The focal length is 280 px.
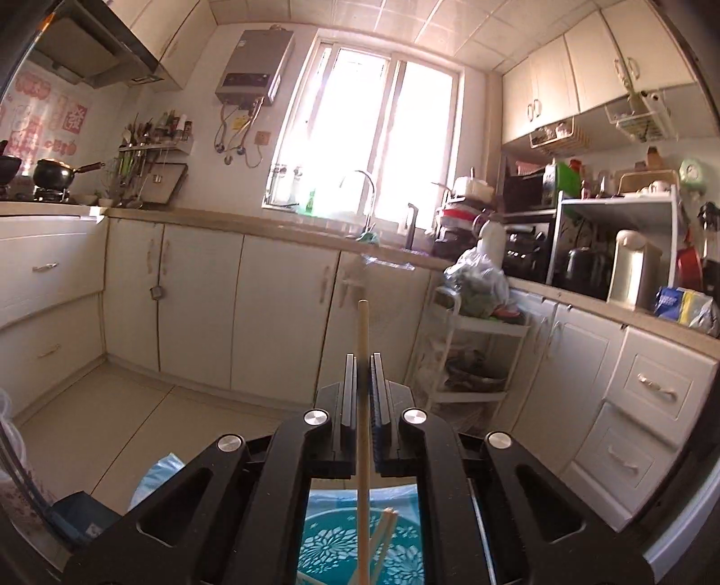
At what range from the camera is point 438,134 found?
160.4 centimetres

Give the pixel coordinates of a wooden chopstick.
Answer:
(362, 329)

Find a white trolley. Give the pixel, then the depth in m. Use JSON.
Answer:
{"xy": [472, 354], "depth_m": 1.035}

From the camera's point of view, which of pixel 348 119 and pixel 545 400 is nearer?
pixel 545 400

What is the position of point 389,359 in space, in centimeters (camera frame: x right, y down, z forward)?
(13.2, 27.8, 112.0)

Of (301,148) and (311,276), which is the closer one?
(311,276)

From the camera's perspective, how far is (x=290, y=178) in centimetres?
150.6

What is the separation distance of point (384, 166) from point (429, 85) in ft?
2.598

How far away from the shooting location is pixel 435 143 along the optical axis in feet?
5.290

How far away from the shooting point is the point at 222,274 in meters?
0.978

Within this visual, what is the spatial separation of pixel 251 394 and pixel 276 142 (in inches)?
53.43

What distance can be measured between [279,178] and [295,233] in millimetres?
704

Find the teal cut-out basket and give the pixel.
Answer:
(323, 545)

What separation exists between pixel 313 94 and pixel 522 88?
4.536 feet

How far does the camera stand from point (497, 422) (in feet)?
3.198

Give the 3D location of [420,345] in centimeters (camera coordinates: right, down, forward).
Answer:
(25.1, 21.6, 109.2)

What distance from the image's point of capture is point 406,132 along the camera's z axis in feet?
5.178

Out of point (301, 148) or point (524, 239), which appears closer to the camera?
point (524, 239)

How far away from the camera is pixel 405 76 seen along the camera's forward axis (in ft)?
4.937

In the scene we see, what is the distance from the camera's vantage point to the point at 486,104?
146.5cm
